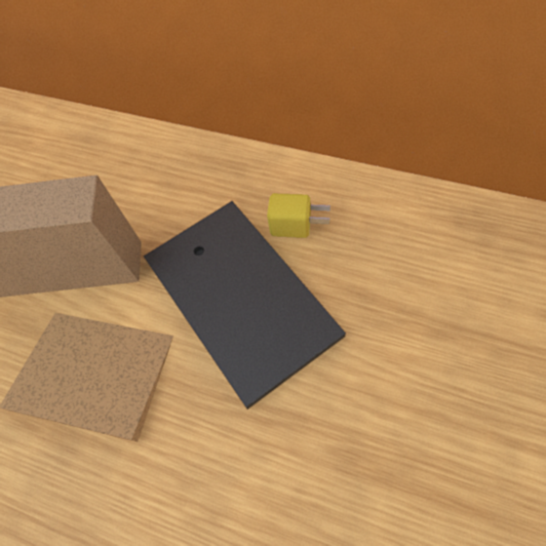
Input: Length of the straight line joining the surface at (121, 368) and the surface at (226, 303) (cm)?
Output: 10
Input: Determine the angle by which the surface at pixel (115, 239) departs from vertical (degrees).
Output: 0
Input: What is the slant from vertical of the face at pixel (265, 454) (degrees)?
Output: 90
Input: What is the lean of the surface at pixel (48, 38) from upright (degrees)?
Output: 0
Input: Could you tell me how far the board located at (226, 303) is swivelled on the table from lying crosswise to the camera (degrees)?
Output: 54
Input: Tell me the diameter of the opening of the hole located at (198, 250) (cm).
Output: 1
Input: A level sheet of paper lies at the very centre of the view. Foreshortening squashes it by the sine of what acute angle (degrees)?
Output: 62
